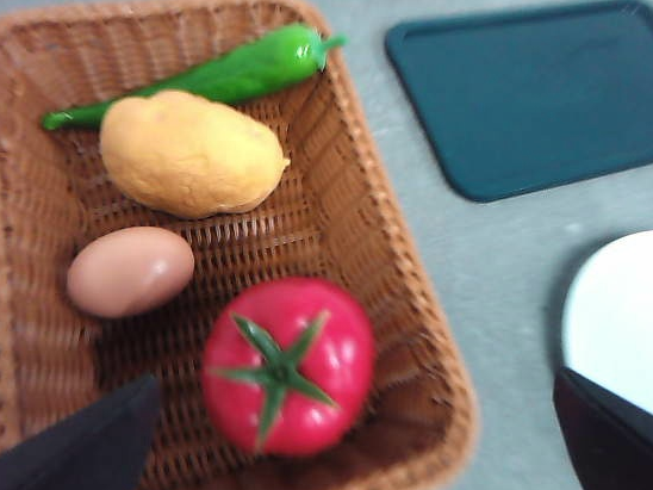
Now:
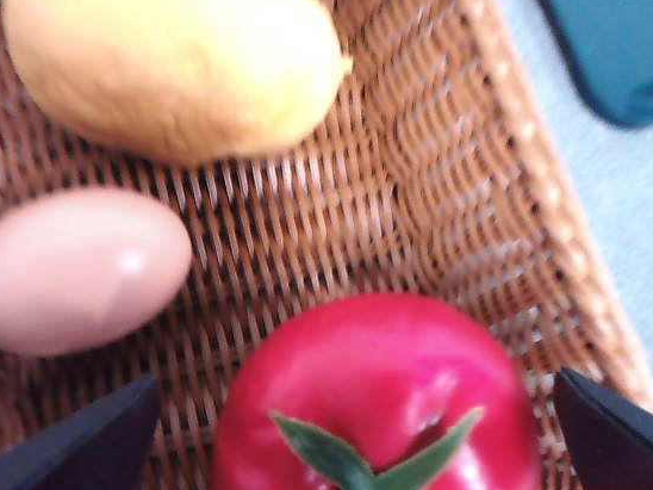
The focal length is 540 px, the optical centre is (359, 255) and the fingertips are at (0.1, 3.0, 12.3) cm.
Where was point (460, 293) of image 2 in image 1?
[357, 294]
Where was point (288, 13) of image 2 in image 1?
[251, 136]
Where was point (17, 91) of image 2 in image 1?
[102, 176]
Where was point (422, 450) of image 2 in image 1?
[302, 336]
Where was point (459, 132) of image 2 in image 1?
[351, 200]
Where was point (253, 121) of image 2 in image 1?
[231, 191]
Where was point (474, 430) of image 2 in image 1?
[327, 326]
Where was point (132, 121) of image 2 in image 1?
[167, 191]
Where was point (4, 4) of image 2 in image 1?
[101, 130]
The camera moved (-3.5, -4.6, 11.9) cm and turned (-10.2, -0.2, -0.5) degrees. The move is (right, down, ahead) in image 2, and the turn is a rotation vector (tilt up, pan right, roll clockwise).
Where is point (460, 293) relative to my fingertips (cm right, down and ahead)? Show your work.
Same point in image 1: (357, 294)
Lens distortion: small
With the camera's turn undone = (357, 294) rotated by (10.2, 0.2, 0.5) degrees = (359, 198)
Shift in x = 359 − 460 = -101 px
Pixels from centre = 359 − 359 = 0 px
Depth = (focal length × move right − pixels from centre × move ahead) ÷ shift = (540 × (-3.5) − 0 × 11.9) ÷ (-101) = (-1890 − 0) ÷ (-101) = -1890 ÷ (-101) = 18.7 cm
Right of the camera = (x − centre x) × depth ÷ focal length = (460 − 359) × 18.7 ÷ 540 = 3.5 cm
Down from the camera = (y − centre y) × depth ÷ focal length = (293 − 255) × 18.7 ÷ 540 = 1.3 cm
From the fingertips = (right, down, depth) − fingertips = (3.5, 1.3, 18.7) − (0.1, 3.0, 12.3) = (3.4, -1.7, 6.4) cm
Is that point where the fingertips would close? no
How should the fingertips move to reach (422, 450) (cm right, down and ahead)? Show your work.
Same point in image 1: (302, 336)
Lens distortion: small
With the camera's turn undone = (302, 336) rotated by (10.2, 0.2, 0.5) degrees = (304, 239)
Shift in y = 239 − 450 = -211 px
Pixels from centre = 239 − 255 = -16 px
Depth = (focal length × move down − pixels from centre × move ahead) ÷ shift = (540 × (-4.6) − (-16) × 11.9) ÷ (-211) = (-2484 − (-190.4)) ÷ (-211) = -2293.6 ÷ (-211) = 10.9 cm
Right of the camera = (x − centre x) × depth ÷ focal length = (422 − 359) × 10.9 ÷ 540 = 1.3 cm
Down from the camera = (y − centre y) × depth ÷ focal length = (450 − 255) × 10.9 ÷ 540 = 3.9 cm
From the fingertips = (right, down, depth) − fingertips = (1.3, 3.9, 10.9) − (0.1, 3.0, 12.3) = (1.2, 0.9, -1.4) cm
Is that point where the fingertips would close? yes
